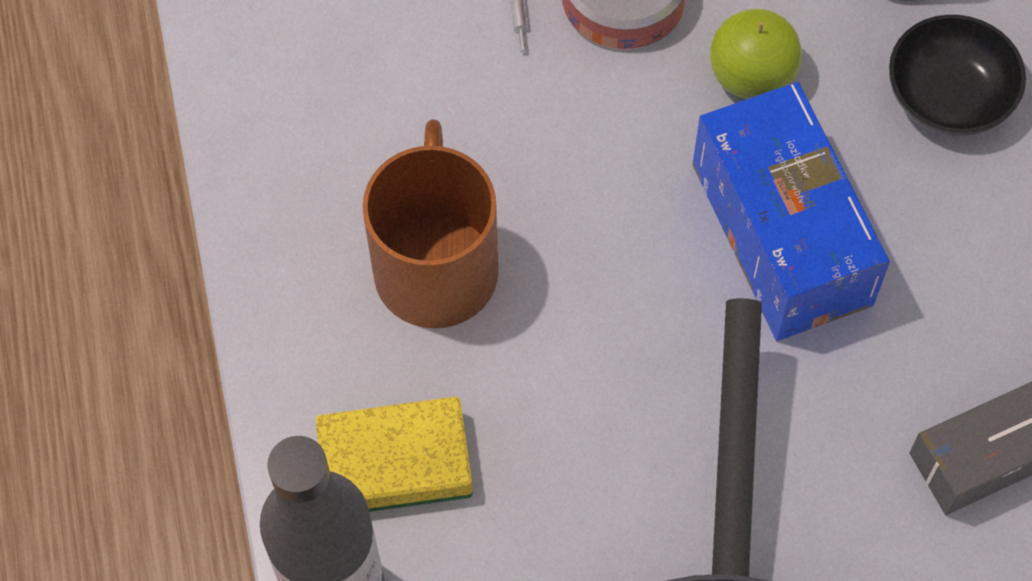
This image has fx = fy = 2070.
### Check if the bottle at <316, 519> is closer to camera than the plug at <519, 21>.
yes

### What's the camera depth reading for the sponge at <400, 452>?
4.1 feet

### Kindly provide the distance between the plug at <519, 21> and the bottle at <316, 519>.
1.5 feet

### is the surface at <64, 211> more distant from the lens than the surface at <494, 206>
yes

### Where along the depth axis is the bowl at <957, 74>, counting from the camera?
4.6 feet

